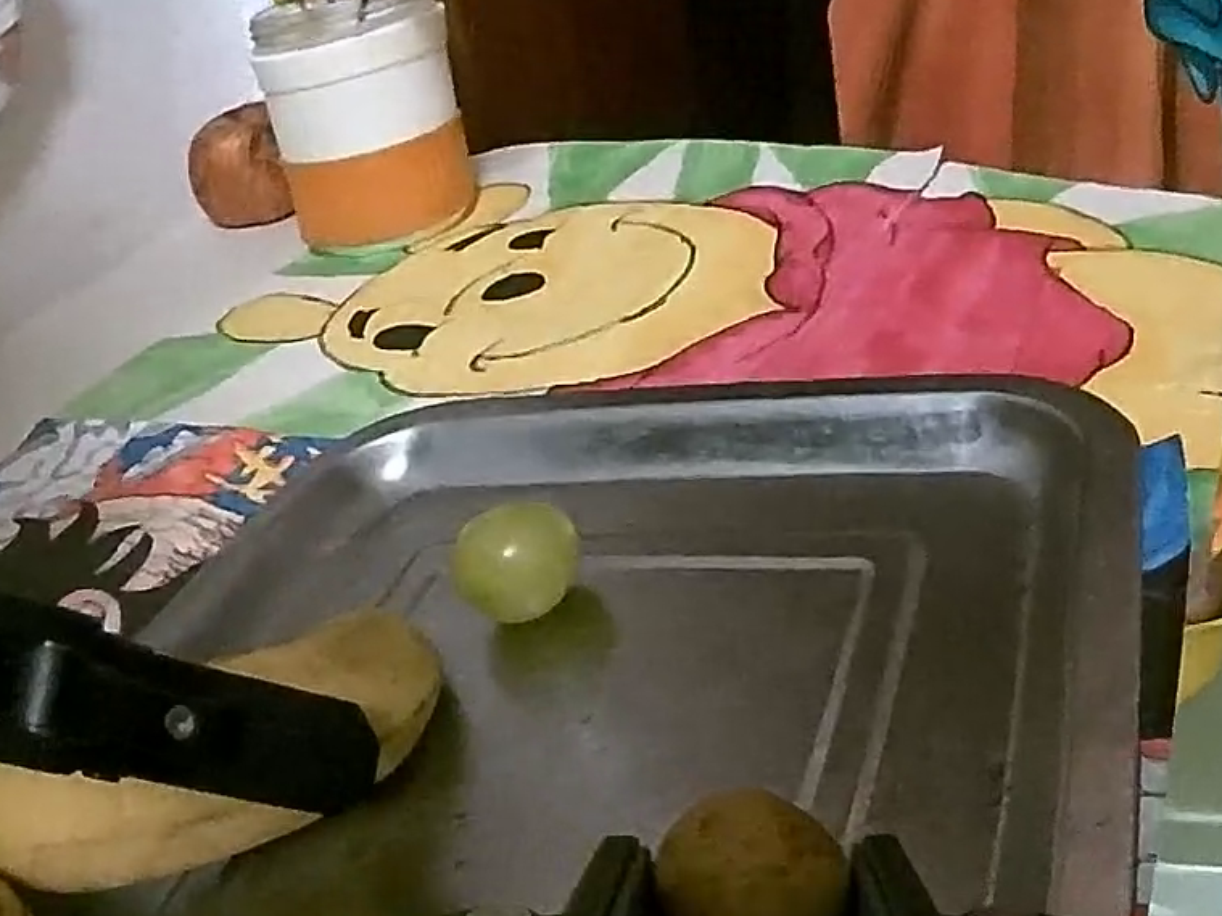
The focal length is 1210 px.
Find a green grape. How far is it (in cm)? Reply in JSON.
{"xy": [516, 556], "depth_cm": 23.7}
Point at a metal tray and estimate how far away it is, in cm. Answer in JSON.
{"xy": [857, 599], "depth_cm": 23.2}
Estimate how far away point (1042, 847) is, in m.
0.17
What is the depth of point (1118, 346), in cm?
33.3
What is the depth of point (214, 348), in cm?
41.0
